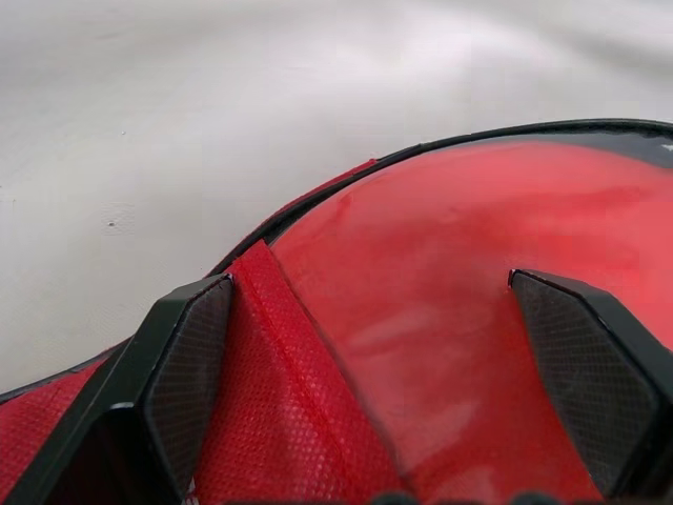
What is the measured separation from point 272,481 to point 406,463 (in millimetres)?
25

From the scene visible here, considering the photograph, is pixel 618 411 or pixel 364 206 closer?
pixel 618 411

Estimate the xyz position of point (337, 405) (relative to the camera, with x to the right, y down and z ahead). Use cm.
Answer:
(0.1, 3.0, 8.1)

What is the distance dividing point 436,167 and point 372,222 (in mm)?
31

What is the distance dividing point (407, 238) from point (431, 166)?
0.030 m

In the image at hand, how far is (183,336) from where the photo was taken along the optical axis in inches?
2.80

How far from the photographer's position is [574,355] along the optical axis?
0.247ft

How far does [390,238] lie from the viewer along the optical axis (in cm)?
11.2

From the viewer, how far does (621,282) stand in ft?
0.340

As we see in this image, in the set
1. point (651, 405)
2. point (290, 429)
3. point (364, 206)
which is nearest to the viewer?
point (651, 405)

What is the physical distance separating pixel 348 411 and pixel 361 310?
2.6cm

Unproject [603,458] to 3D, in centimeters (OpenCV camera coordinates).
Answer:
(4.5, 3.4, 6.8)

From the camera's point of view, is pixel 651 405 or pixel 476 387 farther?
pixel 476 387

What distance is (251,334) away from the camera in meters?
0.095

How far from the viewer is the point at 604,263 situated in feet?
0.351

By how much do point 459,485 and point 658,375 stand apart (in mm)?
38

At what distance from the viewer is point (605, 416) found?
2.66 inches

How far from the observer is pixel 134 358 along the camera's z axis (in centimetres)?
6.4

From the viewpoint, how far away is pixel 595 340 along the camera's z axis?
6.9 cm

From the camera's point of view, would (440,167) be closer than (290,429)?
No

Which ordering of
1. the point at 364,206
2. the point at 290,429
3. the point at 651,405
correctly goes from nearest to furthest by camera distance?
1. the point at 651,405
2. the point at 290,429
3. the point at 364,206

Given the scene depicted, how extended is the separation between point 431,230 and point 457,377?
4.1 cm

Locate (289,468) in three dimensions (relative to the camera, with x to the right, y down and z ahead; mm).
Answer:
(-7, 39, 75)
